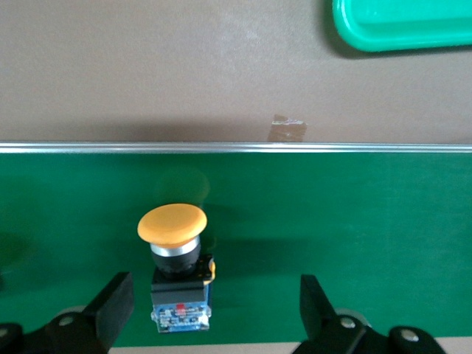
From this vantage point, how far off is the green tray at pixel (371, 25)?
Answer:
Around 21.0 cm.
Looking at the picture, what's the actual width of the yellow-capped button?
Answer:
Around 3.8 cm.
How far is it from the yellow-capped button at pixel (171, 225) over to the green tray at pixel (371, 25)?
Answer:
Around 20.1 cm.
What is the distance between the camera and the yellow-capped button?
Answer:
Around 16.1 cm.
